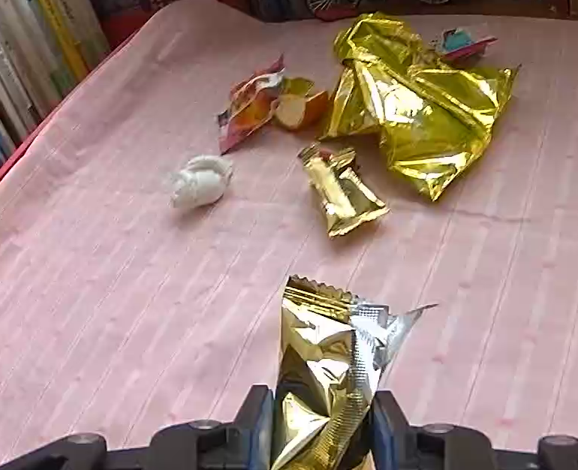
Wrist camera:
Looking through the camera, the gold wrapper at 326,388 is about fourteen centimetres away.
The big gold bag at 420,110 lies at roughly thirty-six centimetres from the camera.
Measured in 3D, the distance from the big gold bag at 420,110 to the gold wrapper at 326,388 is twenty-seven centimetres.
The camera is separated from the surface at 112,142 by fifty-three centimetres.
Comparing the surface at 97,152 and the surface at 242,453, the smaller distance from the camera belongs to the surface at 242,453.
